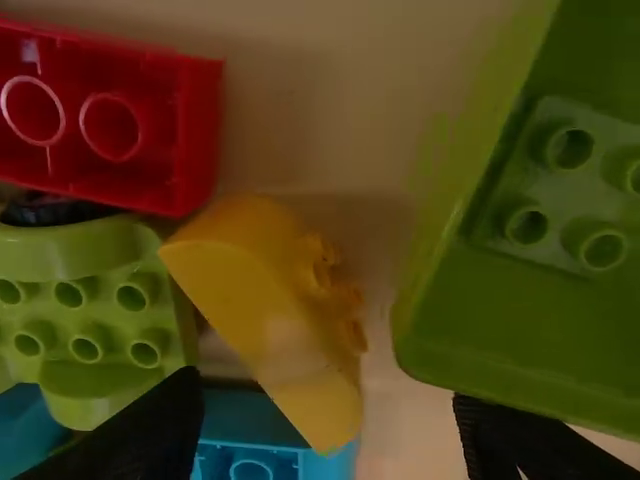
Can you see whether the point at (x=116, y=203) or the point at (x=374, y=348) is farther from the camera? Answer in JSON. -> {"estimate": "point at (x=374, y=348)"}
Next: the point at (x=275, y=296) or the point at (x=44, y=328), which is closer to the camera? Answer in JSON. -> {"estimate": "point at (x=275, y=296)"}
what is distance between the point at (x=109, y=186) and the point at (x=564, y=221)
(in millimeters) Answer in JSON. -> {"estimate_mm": 99}
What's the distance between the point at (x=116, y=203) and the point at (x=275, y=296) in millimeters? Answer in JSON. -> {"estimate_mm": 40}
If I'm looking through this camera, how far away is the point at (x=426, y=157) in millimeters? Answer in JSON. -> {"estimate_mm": 97}
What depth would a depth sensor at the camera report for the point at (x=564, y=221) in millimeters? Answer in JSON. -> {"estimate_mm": 85}
